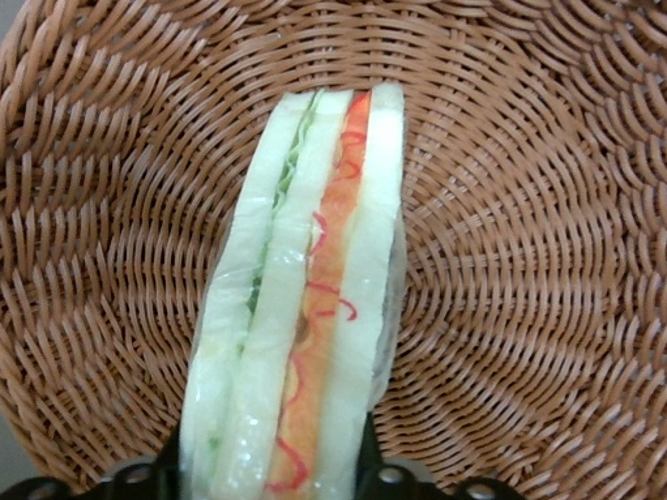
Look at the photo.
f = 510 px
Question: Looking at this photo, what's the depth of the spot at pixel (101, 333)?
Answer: 8.7 inches, roughly.

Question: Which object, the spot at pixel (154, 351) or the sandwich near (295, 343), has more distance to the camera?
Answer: Probably the spot at pixel (154, 351).

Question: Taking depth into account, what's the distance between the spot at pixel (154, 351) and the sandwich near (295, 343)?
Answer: The distance is about 5.0 inches.

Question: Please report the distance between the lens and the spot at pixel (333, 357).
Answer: Its depth is about 5.1 inches.

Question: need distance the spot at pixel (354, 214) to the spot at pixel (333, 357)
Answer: Straight line: 1.6 inches.

